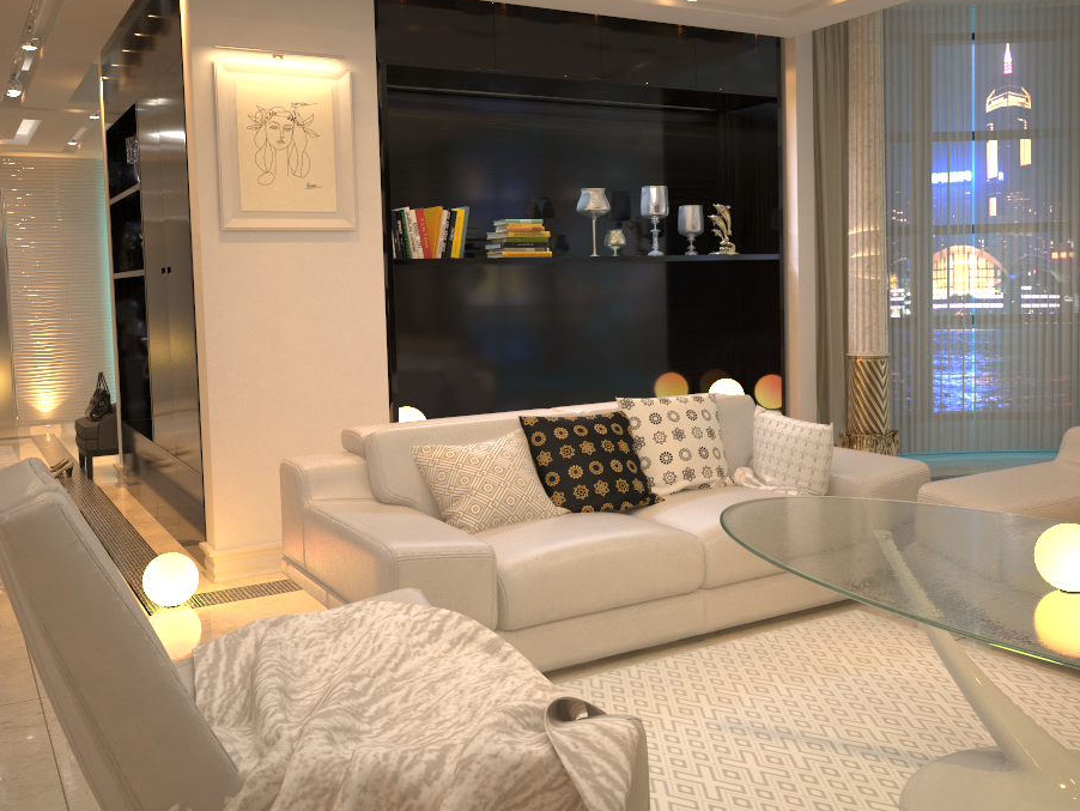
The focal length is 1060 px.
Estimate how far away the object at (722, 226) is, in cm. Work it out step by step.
Endpoints: (718, 203), (725, 254)
Physical size ≈ 30.0 cm
Size in pixels = √((725 − 718)² + (254 − 203)²) = 51 px
Depth = focal length × physical size / size in pixels = 1060 × 30.0 / 51 = 623.5 cm
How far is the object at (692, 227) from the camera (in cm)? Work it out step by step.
Endpoints: (690, 204), (690, 255)
Physical size ≈ 30.7 cm
Size in pixels = 255 − 204 = 51 px
Depth = focal length × physical size / size in pixels = 1060 × 30.7 / 51 = 638.1 cm
